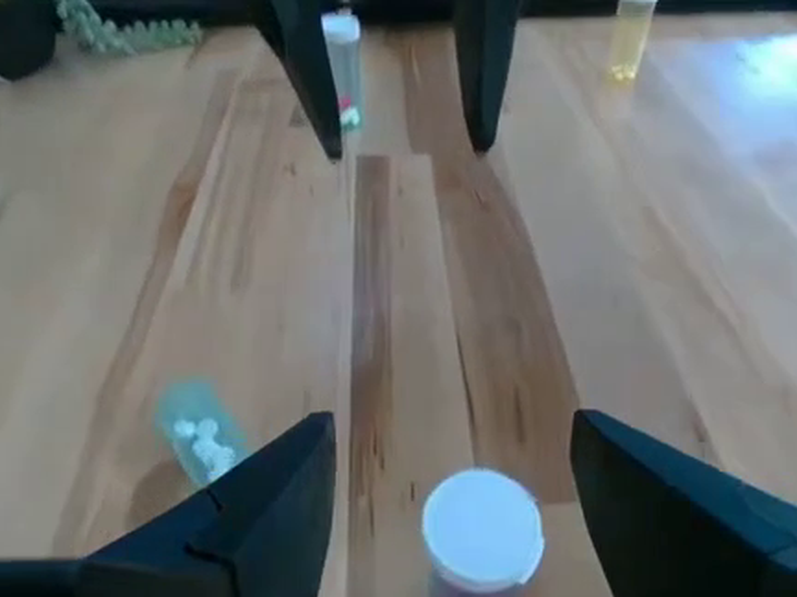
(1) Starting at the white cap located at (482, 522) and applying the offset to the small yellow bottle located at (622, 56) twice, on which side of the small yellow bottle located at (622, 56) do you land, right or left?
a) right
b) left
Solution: a)
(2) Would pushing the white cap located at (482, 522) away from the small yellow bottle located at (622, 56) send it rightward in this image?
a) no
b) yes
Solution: a)
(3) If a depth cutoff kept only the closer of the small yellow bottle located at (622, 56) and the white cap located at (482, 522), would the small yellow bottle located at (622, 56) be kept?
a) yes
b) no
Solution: b)
